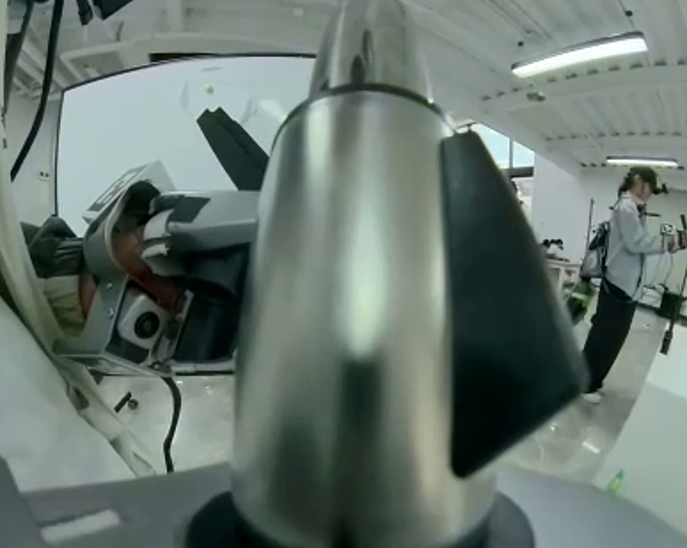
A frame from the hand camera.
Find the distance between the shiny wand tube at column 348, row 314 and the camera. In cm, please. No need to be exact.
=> 5 centimetres or so.
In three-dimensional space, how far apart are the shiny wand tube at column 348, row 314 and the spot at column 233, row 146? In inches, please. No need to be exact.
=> My estimate is 10 inches.
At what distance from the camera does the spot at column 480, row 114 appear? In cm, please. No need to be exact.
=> Close to 328 centimetres.
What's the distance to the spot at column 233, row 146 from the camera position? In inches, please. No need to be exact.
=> It's roughly 9 inches from the lens.
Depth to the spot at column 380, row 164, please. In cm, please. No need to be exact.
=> 6 centimetres.
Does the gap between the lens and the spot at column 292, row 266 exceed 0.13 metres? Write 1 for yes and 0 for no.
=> 0
